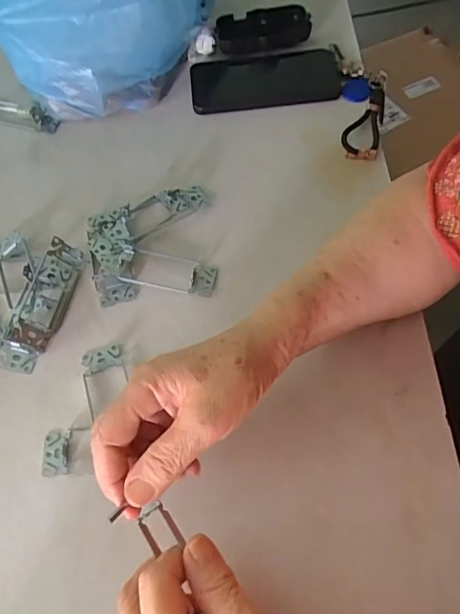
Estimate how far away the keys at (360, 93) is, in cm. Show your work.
Edges: (336, 44), (349, 159)
Real span across the line of sight: about 12.8 cm
Apparent span = sqrt((349 - 336)^2 + (159 - 44)^2) = 116 px
Focal length: about 470 px
Distance = focal length * real span / apparent span = 470 * 12.8 / 116 = 51.9 cm
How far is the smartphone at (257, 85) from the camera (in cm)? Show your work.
Edges: (191, 89), (341, 73)
Real span across the line of sight: about 17.6 cm
Apparent span = sqrt((341 - 191)^2 + (89 - 73)^2) = 151 px
Distance = focal length * real span / apparent span = 470 * 17.6 / 151 = 54.8 cm
